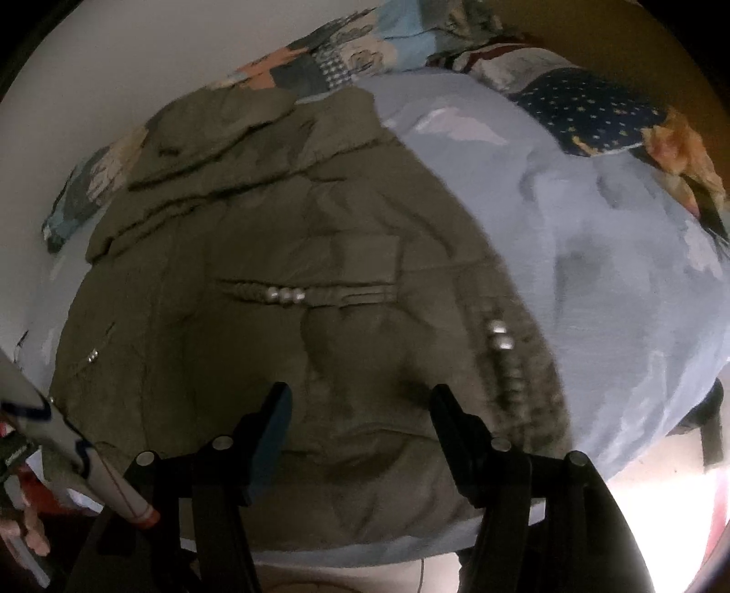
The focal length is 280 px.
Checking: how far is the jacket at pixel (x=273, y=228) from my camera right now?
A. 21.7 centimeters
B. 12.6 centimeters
A
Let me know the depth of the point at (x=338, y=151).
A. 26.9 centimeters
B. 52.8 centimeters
A
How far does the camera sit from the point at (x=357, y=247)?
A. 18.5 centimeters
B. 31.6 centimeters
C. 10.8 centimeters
A
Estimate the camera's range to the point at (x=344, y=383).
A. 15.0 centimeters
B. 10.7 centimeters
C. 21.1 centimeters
A
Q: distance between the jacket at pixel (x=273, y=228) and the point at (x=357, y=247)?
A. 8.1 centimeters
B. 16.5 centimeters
A
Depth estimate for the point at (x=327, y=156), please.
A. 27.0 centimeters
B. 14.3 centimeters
A
